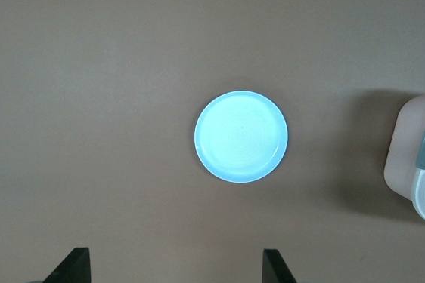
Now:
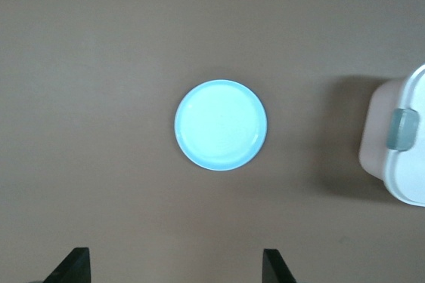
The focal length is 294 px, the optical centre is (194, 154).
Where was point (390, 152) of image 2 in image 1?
[420, 171]
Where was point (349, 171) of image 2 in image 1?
[373, 188]
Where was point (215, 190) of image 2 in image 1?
[232, 202]
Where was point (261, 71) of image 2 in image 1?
[284, 83]
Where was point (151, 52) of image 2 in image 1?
[173, 61]
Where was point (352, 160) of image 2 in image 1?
[376, 177]
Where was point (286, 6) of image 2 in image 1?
[313, 17]
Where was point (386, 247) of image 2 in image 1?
[411, 270]
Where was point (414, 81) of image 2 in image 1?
out of view
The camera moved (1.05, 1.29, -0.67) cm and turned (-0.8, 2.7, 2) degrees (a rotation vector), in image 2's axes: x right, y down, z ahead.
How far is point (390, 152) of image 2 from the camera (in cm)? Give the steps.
Same point in image 1: (420, 171)
Lens distortion: small
Corrected for the turn = (420, 171) rotated by (0.8, -2.7, -2) degrees = (399, 159)
Shift in x = 399 - 390 = 9 px, too small to triangulate
Depth ≈ 46.8 cm
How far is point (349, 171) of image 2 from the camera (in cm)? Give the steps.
Same point in image 1: (373, 188)
Lens distortion: small
Corrected for the turn = (373, 188) rotated by (0.8, -2.7, -2) degrees = (355, 177)
Shift in x = 355 - 349 = 6 px, too small to triangulate
Depth ≈ 62.5 cm
